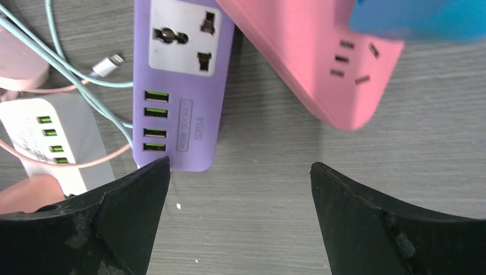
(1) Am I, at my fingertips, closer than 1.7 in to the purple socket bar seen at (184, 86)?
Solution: No
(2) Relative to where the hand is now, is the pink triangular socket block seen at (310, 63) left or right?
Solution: right
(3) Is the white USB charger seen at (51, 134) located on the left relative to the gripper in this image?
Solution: Yes
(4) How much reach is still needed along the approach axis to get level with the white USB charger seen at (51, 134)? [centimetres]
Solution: The white USB charger seen at (51, 134): 3.0 cm.
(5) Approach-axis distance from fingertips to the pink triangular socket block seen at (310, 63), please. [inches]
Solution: 0.6 in more.
